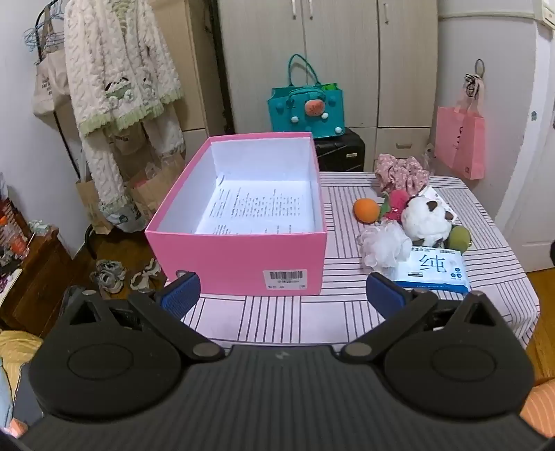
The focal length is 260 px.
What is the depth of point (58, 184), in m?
1.02
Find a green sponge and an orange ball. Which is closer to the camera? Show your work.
Green sponge: pixel (459, 240), depth ≈ 33.1 cm
Orange ball: pixel (367, 210), depth ≈ 40.8 cm
Compare the depths: 33.1 < 40.8
Answer: green sponge
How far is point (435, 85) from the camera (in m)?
1.05
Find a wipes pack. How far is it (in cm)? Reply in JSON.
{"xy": [430, 268], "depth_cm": 30.7}
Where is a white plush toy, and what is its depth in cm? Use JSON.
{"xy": [426, 223], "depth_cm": 33.2}
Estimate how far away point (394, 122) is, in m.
1.19
